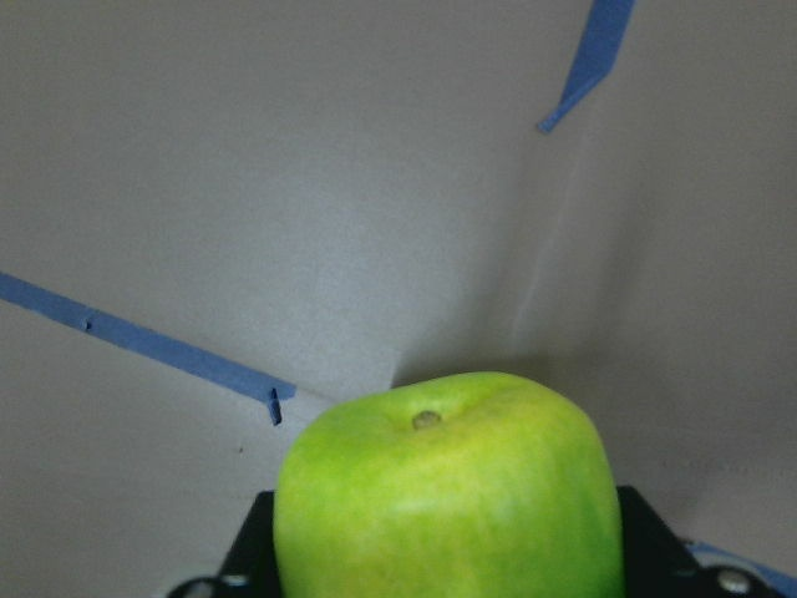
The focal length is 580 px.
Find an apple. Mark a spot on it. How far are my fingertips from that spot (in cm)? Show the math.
Where the fingertips would meet: pixel (445, 511), depth: about 16.0 cm
Apple: pixel (463, 485), depth: about 10.8 cm
Forward = object depth - fingertip depth = 10.8 - 16.0 = -5.2 cm
Right of the fingertips: about 0.0 cm
Down from the fingertips: about -2.5 cm
Distance = sqrt(forward^2 + right^2 + down^2) = sqrt((-5.2)^2 + 0.0^2 + (-2.5)^2) = 5.8 cm
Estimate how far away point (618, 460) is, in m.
0.160
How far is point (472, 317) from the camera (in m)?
0.164
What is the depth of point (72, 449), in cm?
21.2
